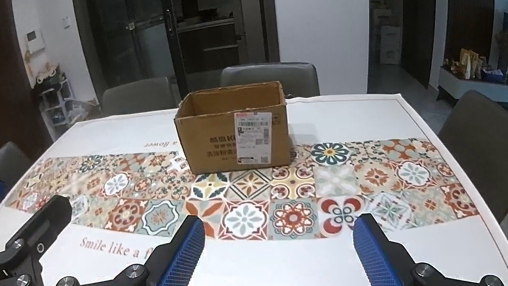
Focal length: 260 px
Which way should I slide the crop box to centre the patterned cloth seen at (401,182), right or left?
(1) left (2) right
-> 2
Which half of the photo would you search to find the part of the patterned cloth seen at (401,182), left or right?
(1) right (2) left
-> 1
